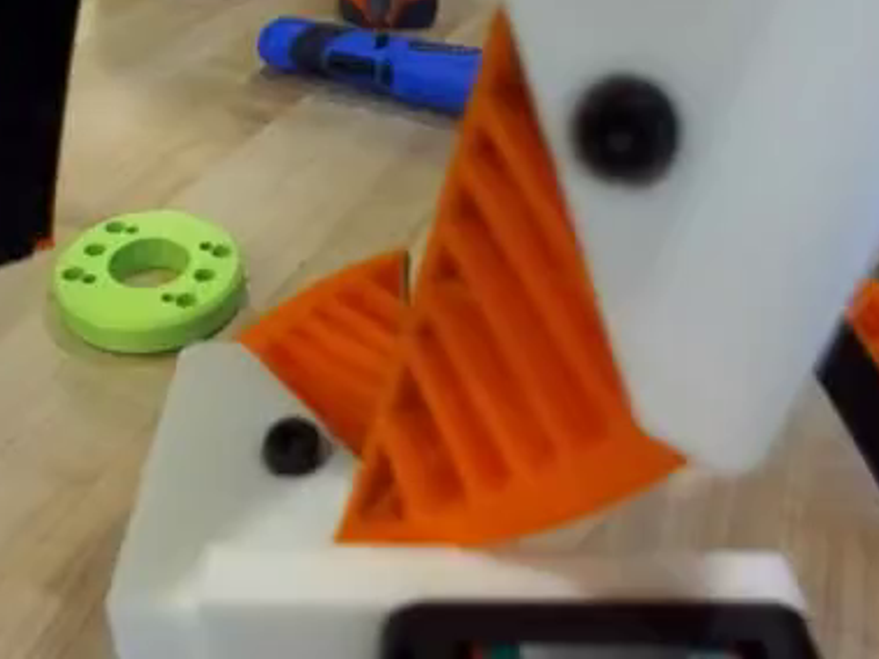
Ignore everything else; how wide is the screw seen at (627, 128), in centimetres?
1.1 cm.
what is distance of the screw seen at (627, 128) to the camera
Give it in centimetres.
8.7 cm.
